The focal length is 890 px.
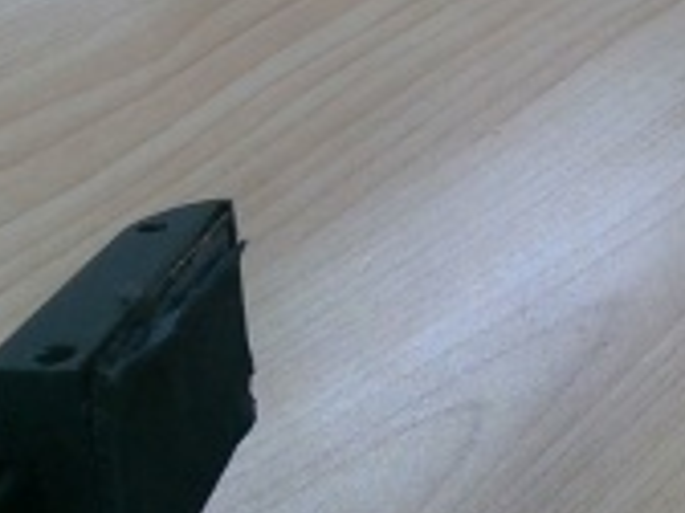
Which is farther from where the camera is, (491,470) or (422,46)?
(422,46)

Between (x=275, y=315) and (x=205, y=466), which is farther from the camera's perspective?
(x=275, y=315)

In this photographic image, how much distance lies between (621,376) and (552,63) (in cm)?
9.0

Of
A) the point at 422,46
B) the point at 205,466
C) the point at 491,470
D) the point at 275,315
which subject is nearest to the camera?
the point at 205,466

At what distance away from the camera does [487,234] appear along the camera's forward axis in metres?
0.205

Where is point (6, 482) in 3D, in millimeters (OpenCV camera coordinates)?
(-27, 19, 79)

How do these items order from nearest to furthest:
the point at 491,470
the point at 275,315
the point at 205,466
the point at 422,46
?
the point at 205,466
the point at 491,470
the point at 275,315
the point at 422,46

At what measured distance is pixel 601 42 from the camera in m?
0.233

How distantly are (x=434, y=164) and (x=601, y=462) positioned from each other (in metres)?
0.082

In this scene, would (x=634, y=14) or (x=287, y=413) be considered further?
(x=634, y=14)

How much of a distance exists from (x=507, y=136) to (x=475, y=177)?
1.5 cm

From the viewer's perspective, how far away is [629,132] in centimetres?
21.8

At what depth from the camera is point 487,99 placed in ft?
0.739

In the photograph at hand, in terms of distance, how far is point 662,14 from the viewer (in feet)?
0.780

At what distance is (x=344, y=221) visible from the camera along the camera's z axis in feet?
0.684

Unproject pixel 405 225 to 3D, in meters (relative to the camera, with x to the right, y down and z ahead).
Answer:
(0.015, -0.007, 0.207)

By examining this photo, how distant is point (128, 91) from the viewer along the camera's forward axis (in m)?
0.230

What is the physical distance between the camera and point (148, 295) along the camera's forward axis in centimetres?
8.8

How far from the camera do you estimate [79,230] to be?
0.691ft

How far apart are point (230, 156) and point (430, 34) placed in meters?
0.064

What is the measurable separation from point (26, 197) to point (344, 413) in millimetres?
90

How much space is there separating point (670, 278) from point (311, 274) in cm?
8.2

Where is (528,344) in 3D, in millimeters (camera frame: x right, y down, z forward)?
(41, 19, 191)
